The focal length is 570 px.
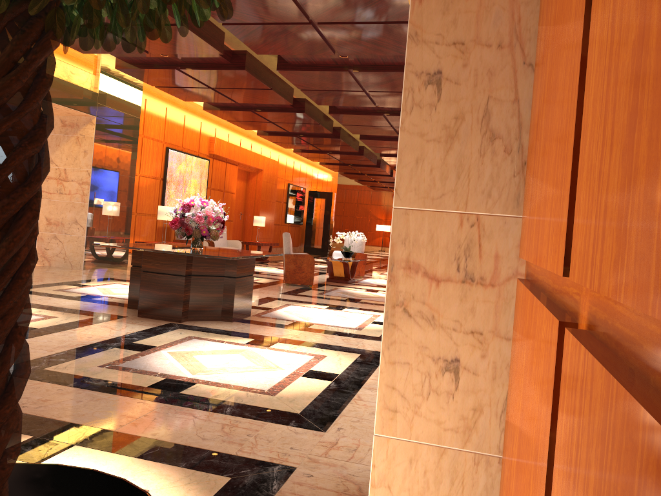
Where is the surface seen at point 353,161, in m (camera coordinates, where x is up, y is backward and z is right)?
(2.03, -18.12, 0.73)

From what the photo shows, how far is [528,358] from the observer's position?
94 cm

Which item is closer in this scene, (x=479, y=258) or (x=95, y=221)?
(x=479, y=258)

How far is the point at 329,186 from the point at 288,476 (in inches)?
933

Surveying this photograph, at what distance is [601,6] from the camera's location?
0.54 meters

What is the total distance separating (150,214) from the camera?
1225 cm

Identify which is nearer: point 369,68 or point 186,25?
point 186,25

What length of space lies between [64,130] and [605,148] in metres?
11.2

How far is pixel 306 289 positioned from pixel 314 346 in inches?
185

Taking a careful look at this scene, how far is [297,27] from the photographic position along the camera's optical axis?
627 cm

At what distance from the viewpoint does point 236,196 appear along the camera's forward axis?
17.3m

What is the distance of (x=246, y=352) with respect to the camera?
488cm

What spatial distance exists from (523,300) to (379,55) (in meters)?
6.63

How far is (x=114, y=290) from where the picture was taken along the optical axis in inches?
314

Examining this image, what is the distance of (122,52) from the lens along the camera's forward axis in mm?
7864

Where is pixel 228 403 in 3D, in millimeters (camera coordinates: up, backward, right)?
(-1093, -3496, -621)

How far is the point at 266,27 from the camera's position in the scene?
6.36 m

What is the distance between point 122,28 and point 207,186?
14.2 metres

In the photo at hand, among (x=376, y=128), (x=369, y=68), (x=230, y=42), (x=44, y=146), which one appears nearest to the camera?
(x=44, y=146)

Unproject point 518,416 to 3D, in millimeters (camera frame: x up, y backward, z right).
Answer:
(-348, -1037, 341)

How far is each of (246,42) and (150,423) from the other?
509cm

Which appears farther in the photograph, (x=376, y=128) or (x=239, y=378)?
(x=376, y=128)

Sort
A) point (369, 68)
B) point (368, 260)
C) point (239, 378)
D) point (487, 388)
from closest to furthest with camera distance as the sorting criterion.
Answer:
point (487, 388)
point (239, 378)
point (369, 68)
point (368, 260)
